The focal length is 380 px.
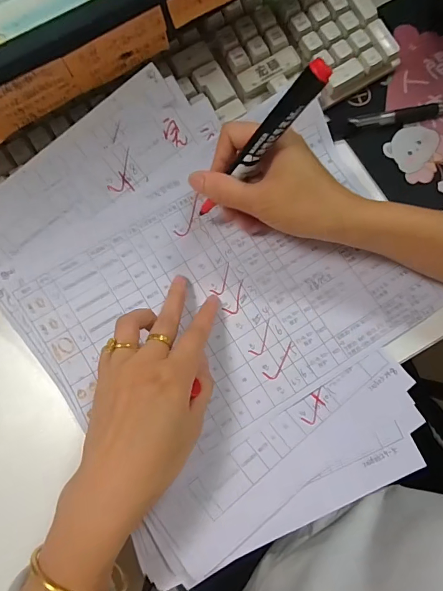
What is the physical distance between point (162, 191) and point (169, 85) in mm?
79

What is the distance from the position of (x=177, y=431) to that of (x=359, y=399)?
0.451 ft

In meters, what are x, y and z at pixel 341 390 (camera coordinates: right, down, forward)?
(0.092, 0.072, 0.280)

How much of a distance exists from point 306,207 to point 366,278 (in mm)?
85

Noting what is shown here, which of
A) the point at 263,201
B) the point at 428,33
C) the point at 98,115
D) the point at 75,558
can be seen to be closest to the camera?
the point at 75,558

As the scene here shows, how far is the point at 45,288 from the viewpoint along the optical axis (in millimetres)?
313

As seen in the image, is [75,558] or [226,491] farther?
[226,491]

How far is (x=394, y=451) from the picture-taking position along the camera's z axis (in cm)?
26.6

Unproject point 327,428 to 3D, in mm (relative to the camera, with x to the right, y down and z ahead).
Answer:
(80, 100, 277)

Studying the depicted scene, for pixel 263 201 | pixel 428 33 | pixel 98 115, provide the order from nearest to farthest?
pixel 263 201 < pixel 98 115 < pixel 428 33

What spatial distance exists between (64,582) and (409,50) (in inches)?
19.04

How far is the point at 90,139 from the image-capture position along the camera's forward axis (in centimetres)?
29.7

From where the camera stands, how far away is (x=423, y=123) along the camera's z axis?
0.325 meters

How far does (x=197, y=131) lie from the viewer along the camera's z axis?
307mm

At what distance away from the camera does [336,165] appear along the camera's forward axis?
32.8 cm

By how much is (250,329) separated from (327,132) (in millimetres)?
185

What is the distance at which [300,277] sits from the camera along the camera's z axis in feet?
1.003

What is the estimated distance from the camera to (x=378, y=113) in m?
0.325

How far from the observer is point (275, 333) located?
29.6cm

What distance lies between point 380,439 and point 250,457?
9.7 cm

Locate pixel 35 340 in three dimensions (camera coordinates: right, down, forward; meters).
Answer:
(-0.148, 0.036, 0.313)

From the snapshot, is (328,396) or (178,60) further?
(178,60)

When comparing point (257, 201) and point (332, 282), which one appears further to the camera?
point (332, 282)
